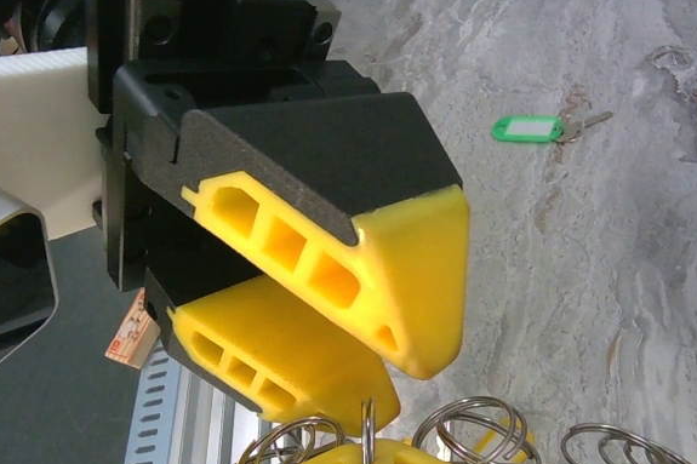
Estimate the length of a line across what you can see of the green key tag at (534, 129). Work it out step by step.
True size ≈ 4.8 cm
Edges: (492, 129), (563, 129)
Apparent size = 563 − 492 = 71 px
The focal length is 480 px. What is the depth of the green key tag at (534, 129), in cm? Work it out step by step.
Distance = focal length × true size / apparent size = 480 × 4.8 / 71 = 32.5 cm
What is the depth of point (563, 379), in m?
0.25
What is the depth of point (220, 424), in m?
0.32
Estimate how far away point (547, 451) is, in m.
0.23
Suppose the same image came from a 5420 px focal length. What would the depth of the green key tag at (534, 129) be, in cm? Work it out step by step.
Distance = focal length × true size / apparent size = 5420 × 4.8 / 71 = 366.4 cm
